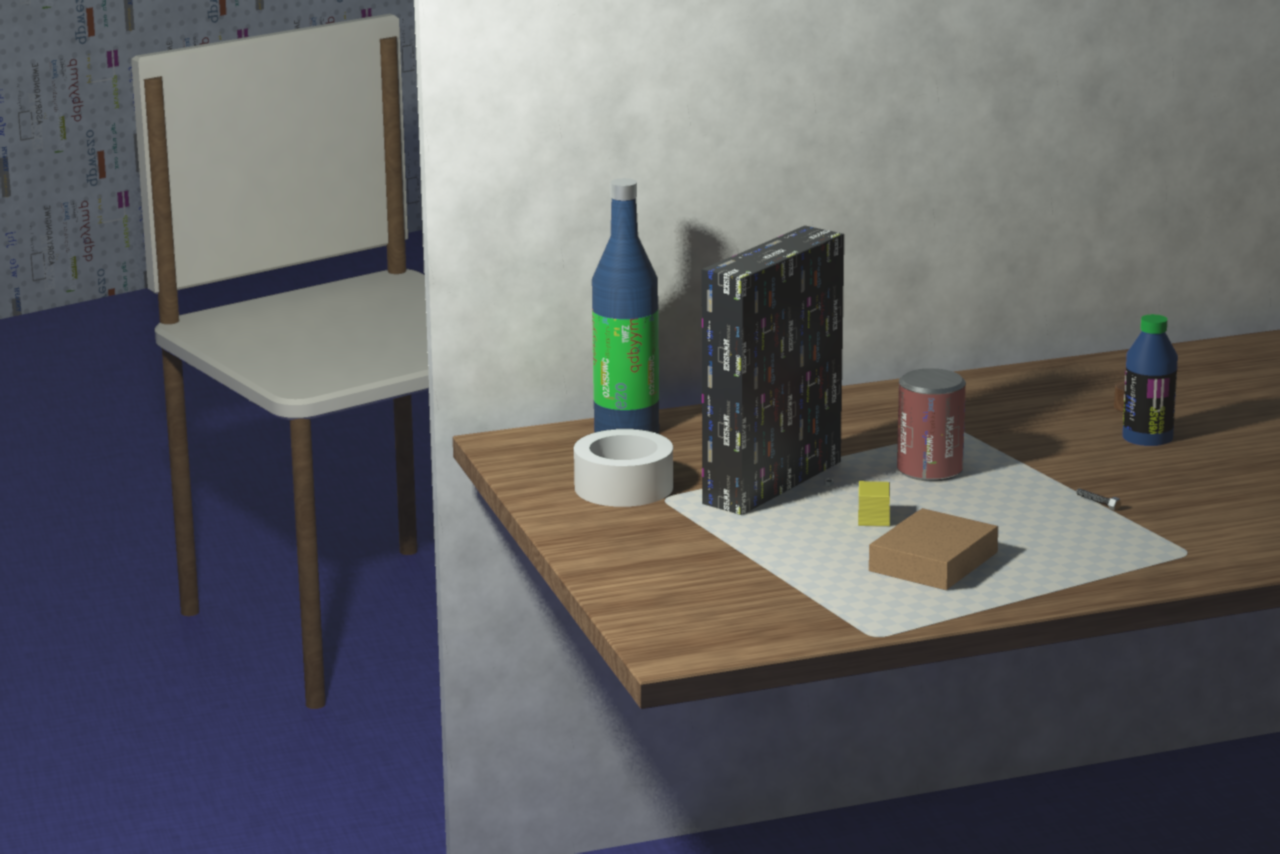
Out of pixel column 853, row 707 and pixel column 815, row 308, closest to the camera is pixel column 815, row 308.
The camera sees the bolt seen at column 1111, row 502 at a depth of 3.25 m.
The camera is separated from the box seen at column 771, row 368 by 3.23 m.
The distance between the camera and pixel column 833, row 332 comes out to 3.31 m.
In this image, the depth of pixel column 1246, row 735 is roughly 4.06 m.
